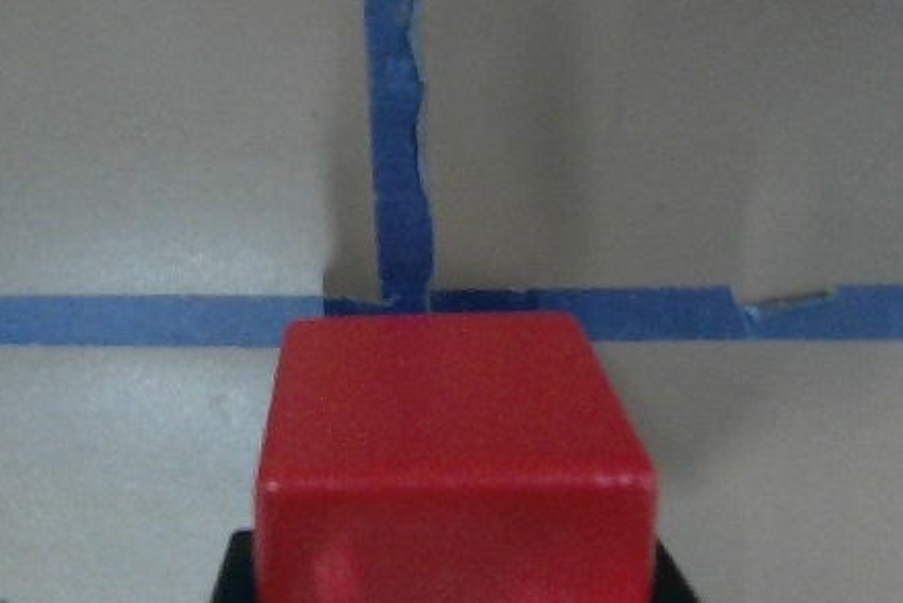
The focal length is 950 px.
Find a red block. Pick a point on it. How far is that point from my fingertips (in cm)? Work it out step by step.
Where the fingertips would meet: at (440, 583), depth ≈ 16.0 cm
Red block: at (457, 494), depth ≈ 11.7 cm
Ahead = object depth − fingertip depth = 11.7 − 16.0 = -4.3 cm
Right of the fingertips ≈ -0.1 cm
Down from the fingertips ≈ -2.7 cm
Distance = √(ahead² + right² + down²) = √((-4.3)² + (-0.1)² + (-2.7)²) = 5.1 cm
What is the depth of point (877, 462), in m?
0.16
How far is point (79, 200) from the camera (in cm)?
16.9
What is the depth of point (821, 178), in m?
0.15
